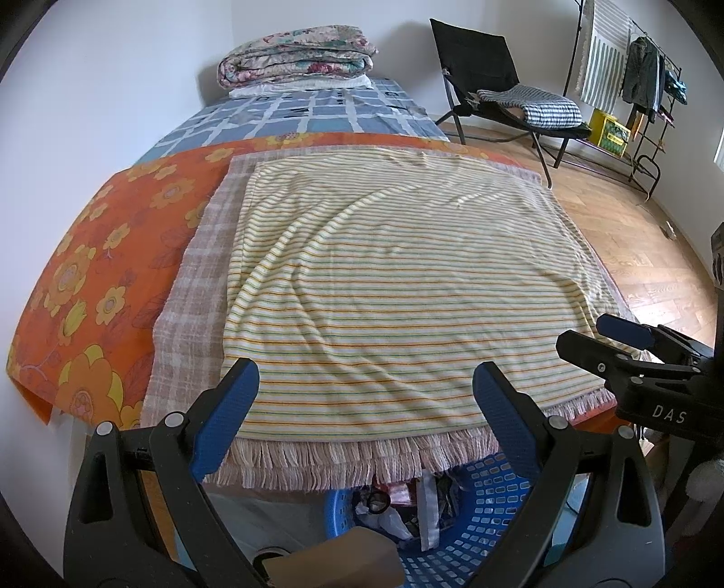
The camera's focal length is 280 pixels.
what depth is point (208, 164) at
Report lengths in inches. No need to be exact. Point (208, 164) sits about 19 in away.
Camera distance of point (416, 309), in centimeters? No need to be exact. About 27 cm.
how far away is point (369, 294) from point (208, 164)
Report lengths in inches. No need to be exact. Estimated: 18 in.
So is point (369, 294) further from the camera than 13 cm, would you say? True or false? True.
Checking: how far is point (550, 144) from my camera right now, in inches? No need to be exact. 62 in.
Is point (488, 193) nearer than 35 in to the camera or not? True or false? True.
